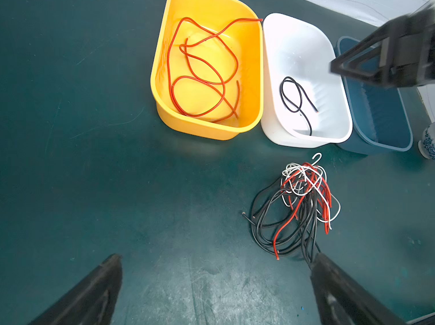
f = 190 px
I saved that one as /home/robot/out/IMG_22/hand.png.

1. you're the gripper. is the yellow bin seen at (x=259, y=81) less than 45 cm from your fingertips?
Yes
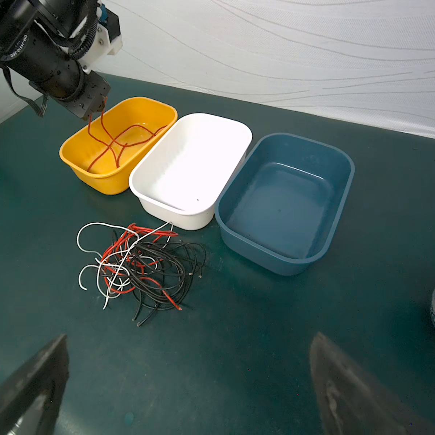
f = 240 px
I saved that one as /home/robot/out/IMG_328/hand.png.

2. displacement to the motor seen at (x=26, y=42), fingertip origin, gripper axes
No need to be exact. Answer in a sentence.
Measured from the fingertips in the gripper frame, the motor seen at (x=26, y=42) lies 17 cm to the left, 12 cm up and 25 cm forward.
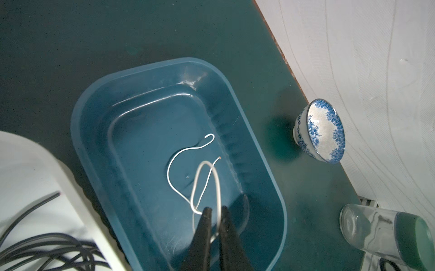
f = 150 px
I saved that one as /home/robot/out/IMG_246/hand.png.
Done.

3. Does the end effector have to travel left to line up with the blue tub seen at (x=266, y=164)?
No
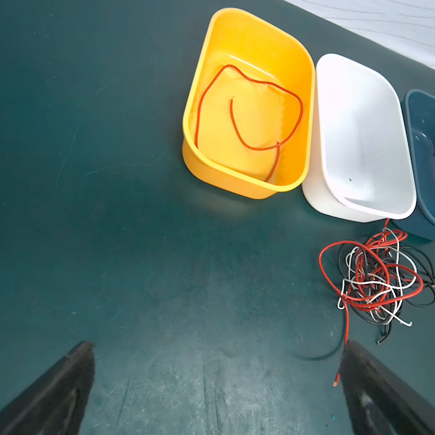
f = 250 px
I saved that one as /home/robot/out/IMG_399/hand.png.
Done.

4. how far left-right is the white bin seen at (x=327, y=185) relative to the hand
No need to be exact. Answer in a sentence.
To line the gripper up with the white bin seen at (x=327, y=185), it needs to move 15 cm to the right.
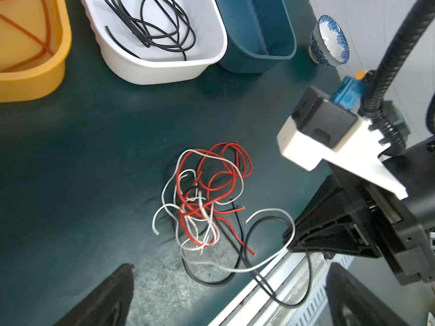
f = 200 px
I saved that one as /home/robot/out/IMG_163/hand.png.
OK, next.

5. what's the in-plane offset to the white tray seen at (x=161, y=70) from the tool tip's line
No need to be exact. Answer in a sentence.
The lateral and vertical move bringing the gripper in line with the white tray seen at (x=161, y=70) is 7 cm to the left and 7 cm up.
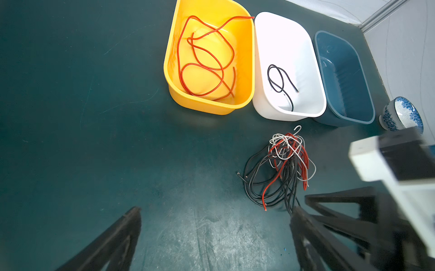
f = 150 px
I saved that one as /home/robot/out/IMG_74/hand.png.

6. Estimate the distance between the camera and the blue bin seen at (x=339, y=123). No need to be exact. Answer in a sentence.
In this image, the depth of the blue bin seen at (x=339, y=123) is roughly 38 cm.
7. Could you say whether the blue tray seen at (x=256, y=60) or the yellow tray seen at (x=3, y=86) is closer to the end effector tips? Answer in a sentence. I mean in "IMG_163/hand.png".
Comparing the blue tray seen at (x=256, y=60) with the yellow tray seen at (x=3, y=86), the fingertips are nearer to the yellow tray.
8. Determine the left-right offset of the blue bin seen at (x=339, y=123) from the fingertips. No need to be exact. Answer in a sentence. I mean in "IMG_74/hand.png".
The side offset from the fingertips to the blue bin seen at (x=339, y=123) works out to 31 cm to the right.
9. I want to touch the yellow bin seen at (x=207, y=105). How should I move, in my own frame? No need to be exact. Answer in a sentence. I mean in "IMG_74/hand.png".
For the jaws to reach the yellow bin seen at (x=207, y=105), they need to travel 1 cm to the left, 1 cm up and 19 cm forward.
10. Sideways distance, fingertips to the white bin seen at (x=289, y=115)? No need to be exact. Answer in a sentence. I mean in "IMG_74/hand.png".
The arm's lateral step to align the jaws with the white bin seen at (x=289, y=115) is 15 cm to the right.
